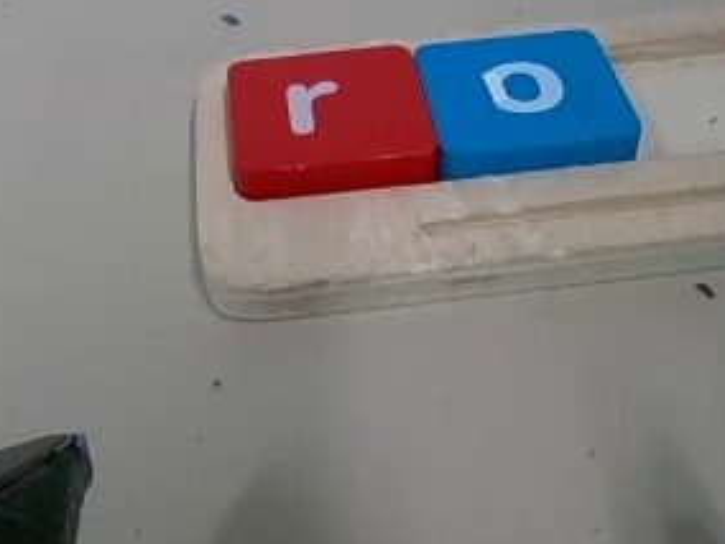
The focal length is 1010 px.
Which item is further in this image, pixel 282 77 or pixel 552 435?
pixel 282 77

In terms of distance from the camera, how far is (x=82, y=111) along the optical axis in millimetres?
191

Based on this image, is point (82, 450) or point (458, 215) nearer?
point (82, 450)

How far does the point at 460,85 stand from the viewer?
0.565ft

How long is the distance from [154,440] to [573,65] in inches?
3.74

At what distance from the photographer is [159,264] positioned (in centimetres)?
16.0

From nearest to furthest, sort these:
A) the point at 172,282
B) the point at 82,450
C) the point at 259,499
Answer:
1. the point at 82,450
2. the point at 259,499
3. the point at 172,282

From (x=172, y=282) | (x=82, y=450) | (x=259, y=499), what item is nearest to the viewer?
(x=82, y=450)

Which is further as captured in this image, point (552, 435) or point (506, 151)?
point (506, 151)

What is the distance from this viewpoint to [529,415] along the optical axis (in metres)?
0.133

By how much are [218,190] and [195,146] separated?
1.4 centimetres

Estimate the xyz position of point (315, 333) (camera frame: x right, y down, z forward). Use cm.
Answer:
(-0.7, 0.9, 14.7)

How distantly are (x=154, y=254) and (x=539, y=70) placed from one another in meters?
0.071

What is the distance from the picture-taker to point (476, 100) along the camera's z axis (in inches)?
6.66

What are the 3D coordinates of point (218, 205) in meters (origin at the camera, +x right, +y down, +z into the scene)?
(-0.023, -0.010, 0.164)

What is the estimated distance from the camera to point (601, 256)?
0.506ft

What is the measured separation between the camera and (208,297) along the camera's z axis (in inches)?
6.06

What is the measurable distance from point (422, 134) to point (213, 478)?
2.60 inches

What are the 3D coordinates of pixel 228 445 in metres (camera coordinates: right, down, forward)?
(-0.018, 0.023, 0.132)

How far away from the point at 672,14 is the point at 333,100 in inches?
2.91

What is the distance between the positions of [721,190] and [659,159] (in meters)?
0.011

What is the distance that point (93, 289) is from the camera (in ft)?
0.511

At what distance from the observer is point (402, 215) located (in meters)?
0.163
